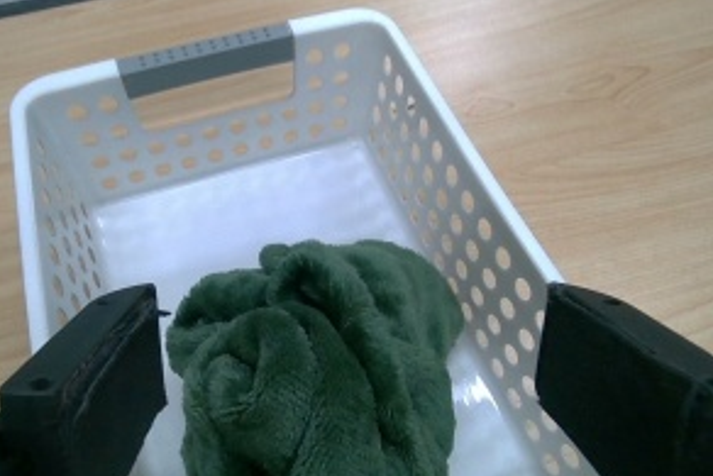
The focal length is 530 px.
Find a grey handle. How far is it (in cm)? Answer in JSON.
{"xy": [203, 59], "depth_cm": 23.5}
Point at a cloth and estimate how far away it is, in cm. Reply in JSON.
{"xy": [316, 396], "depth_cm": 13.5}
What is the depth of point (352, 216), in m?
0.279
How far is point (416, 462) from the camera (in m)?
0.159
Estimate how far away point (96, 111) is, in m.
0.239
